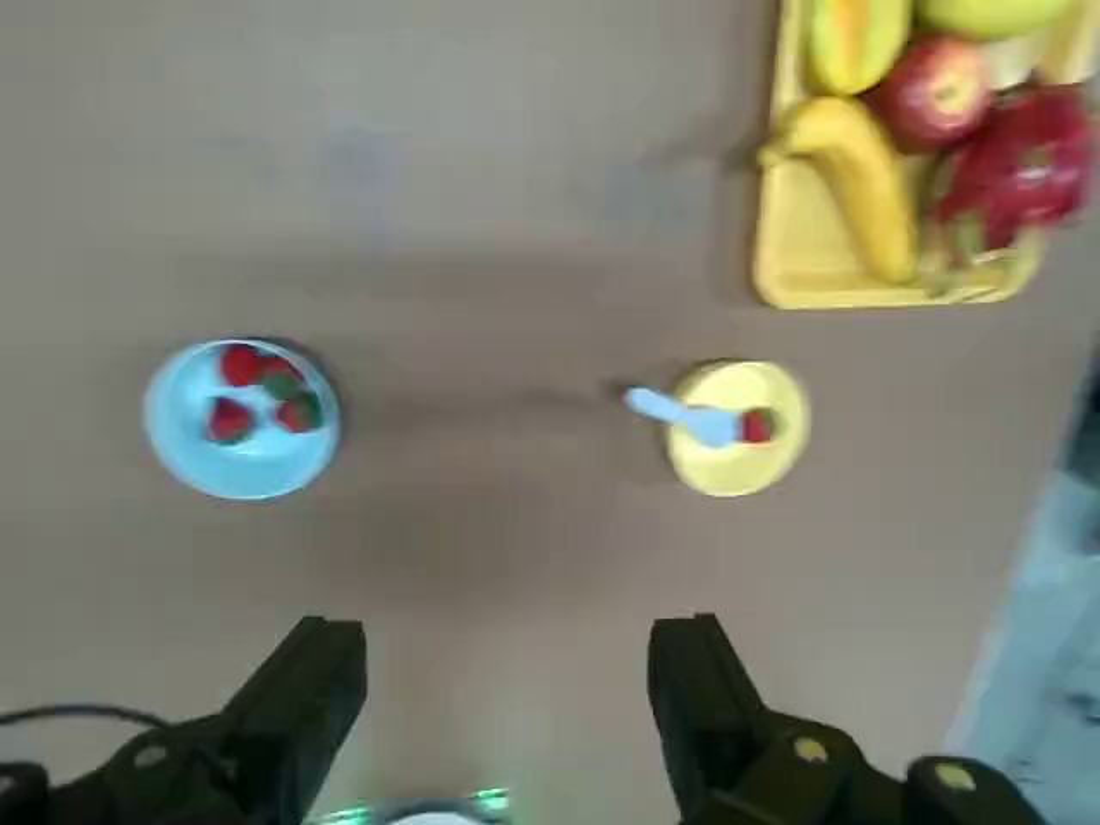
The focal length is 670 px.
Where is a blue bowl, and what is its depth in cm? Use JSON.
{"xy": [272, 463], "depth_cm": 50.2}
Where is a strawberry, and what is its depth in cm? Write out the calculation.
Position in the image: (231, 421)
Edges: (209, 417), (252, 429)
Size in the image = √((252 - 209)² + (429 - 417)²) = 45 px
Real size ≈ 3.0 cm
Distance from the camera = focal length · real size / size in the image = 670 · 3.0 / 45 = 44.7 cm
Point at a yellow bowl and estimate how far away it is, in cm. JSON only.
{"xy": [731, 385], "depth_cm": 55.6}
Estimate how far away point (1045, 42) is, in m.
0.51
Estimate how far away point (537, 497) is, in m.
0.58
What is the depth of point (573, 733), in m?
0.69
